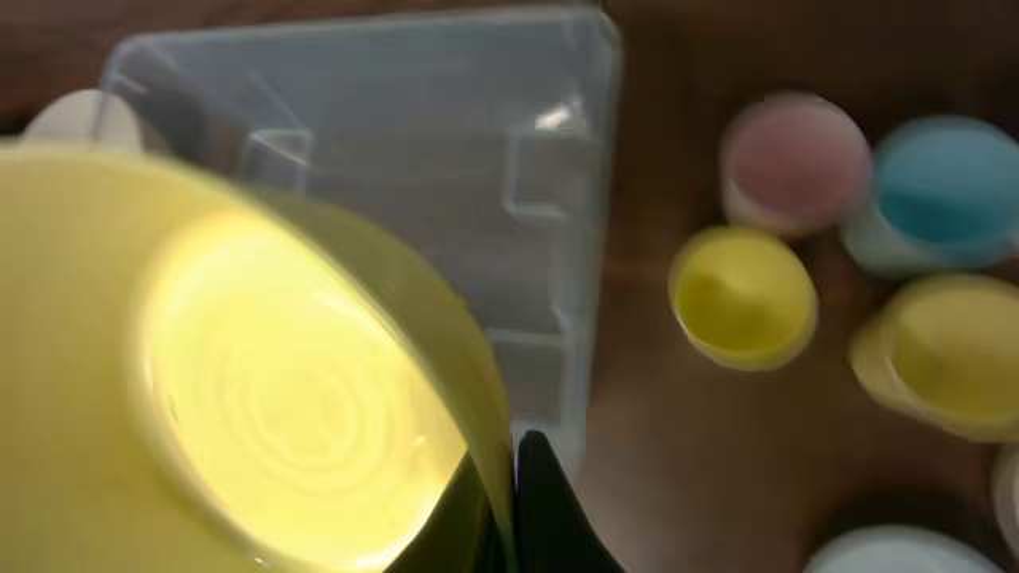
If the gripper is at the image centre, which way, right or left, must it move in the image to reach the yellow cup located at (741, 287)?

Right

Pulling the yellow cup to centre it in the picture: is the leading edge its right or left side?

Left

